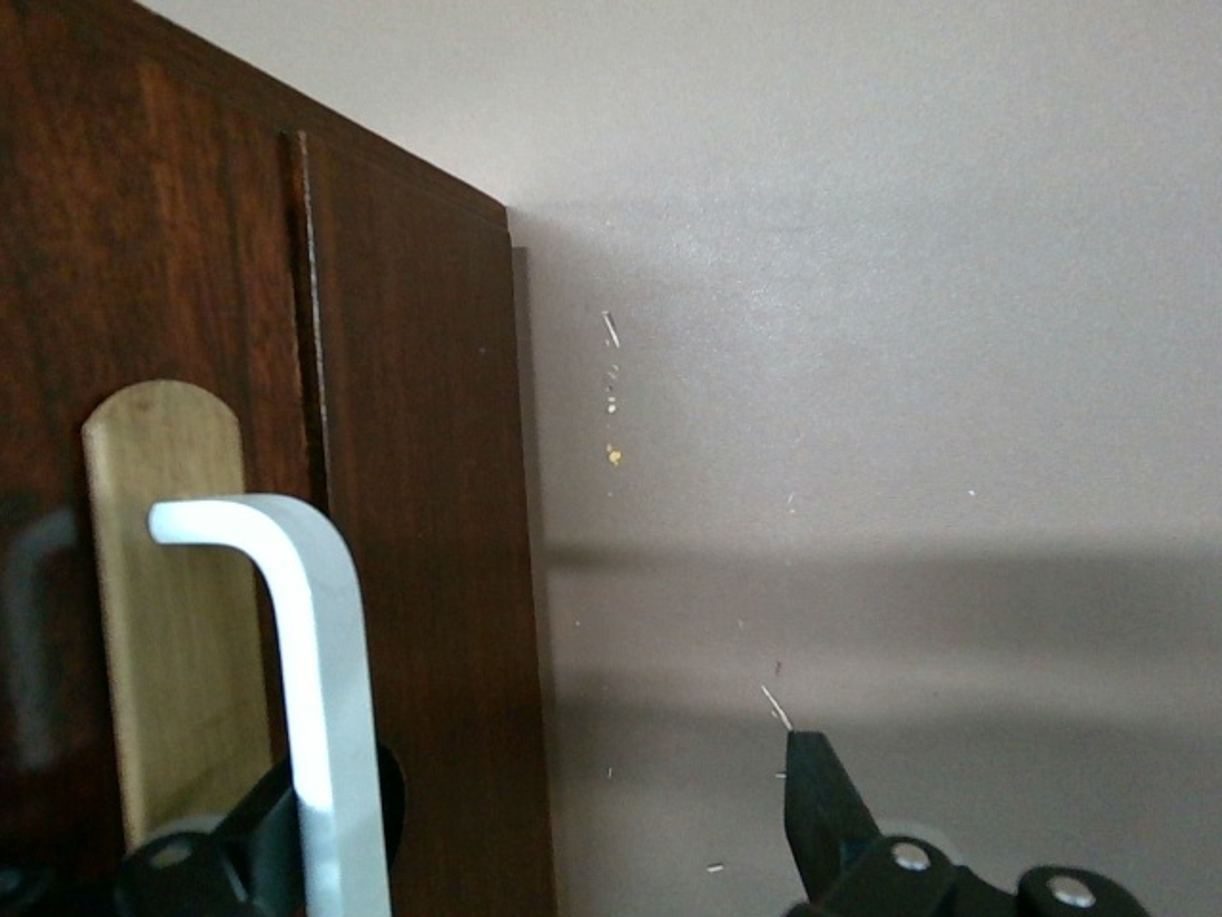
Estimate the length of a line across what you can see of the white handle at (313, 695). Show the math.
Real span ~ 7.1 cm
Edge pixels: (231, 497), (387, 873)
Apparent span = sqrt((387 - 231)**2 + (873 - 497)**2) = 407 px
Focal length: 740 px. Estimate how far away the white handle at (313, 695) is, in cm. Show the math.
Depth = focal length * real span / apparent span = 740 * 7.1 / 407 = 12.9 cm
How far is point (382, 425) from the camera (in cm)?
19.2
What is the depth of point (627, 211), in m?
0.256
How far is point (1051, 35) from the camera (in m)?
0.212
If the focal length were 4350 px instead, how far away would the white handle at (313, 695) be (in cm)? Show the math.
Depth = focal length * real span / apparent span = 4350 * 7.1 / 407 = 75.9 cm
